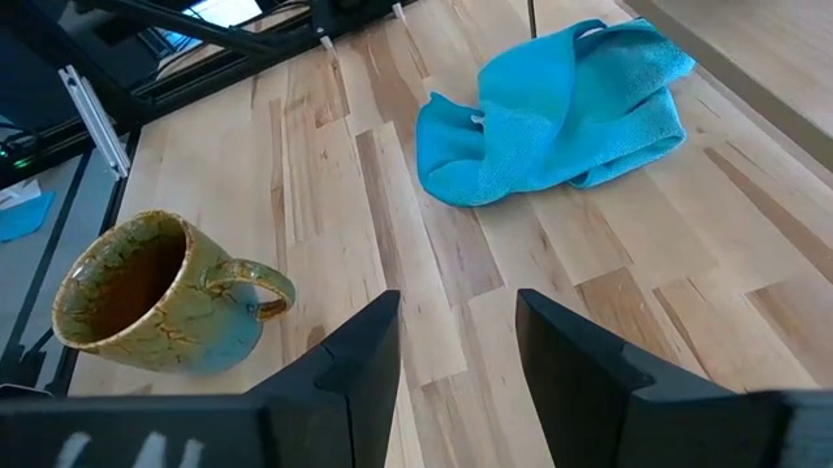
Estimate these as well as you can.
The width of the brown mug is 93 mm.
